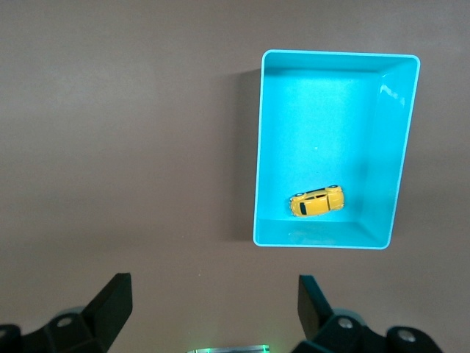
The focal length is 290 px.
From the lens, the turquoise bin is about 544 mm away.
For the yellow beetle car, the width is 48 mm.
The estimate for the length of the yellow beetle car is 105 mm.
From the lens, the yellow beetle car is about 549 mm away.
